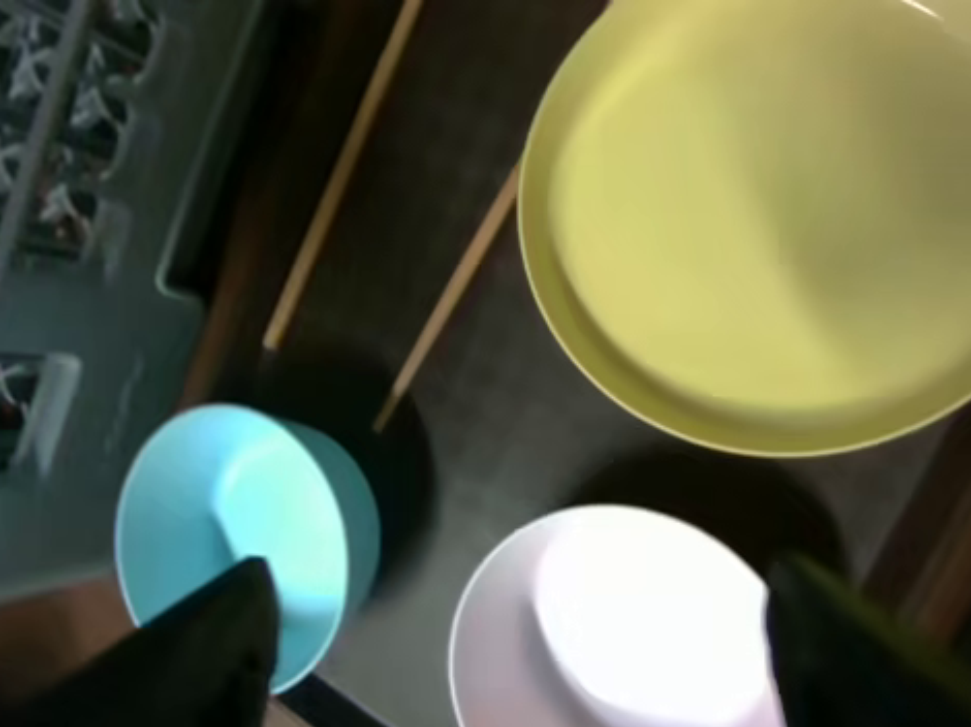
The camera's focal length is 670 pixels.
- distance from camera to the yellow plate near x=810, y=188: 24.3 centimeters.
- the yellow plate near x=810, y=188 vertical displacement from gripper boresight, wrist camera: Up by 3.0 centimeters.
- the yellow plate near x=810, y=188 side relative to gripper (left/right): Right.
